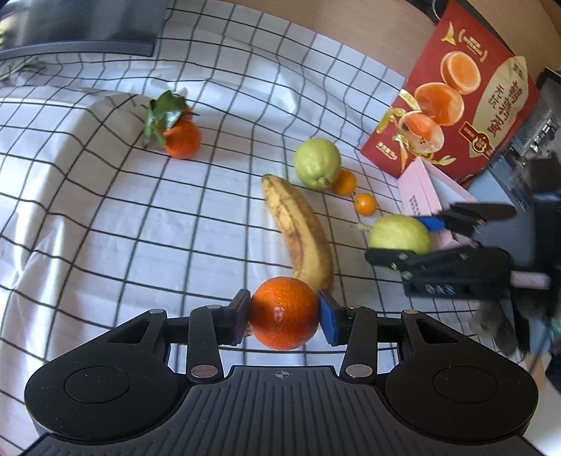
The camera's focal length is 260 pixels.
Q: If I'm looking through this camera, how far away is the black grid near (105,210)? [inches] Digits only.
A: 8
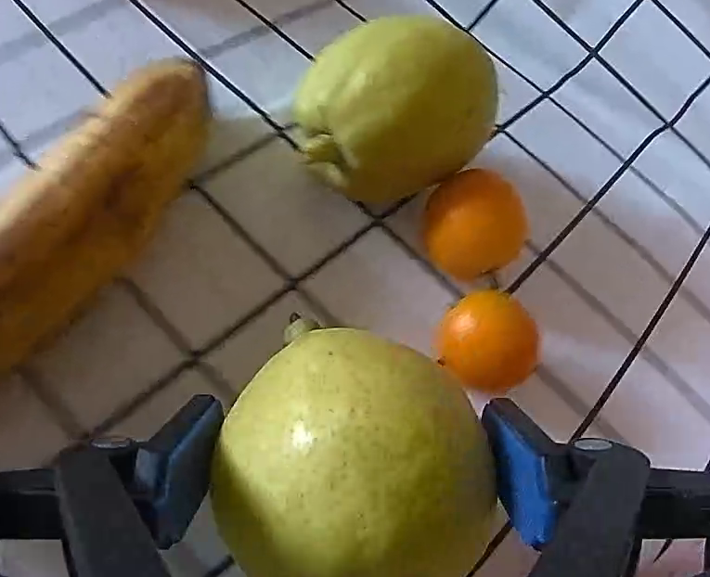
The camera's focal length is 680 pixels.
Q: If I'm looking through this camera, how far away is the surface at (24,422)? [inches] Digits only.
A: 7
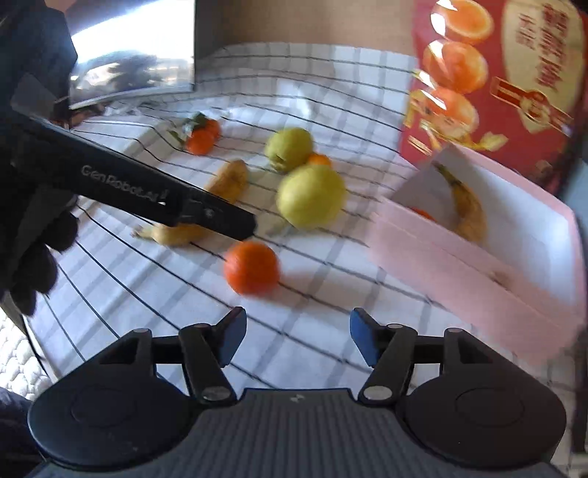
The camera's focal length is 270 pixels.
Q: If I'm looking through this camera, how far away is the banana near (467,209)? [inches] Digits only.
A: 10
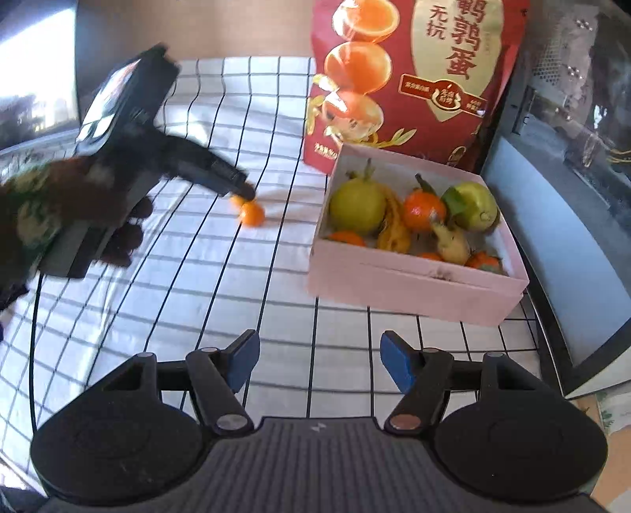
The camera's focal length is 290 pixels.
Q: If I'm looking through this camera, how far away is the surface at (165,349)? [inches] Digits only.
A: 9
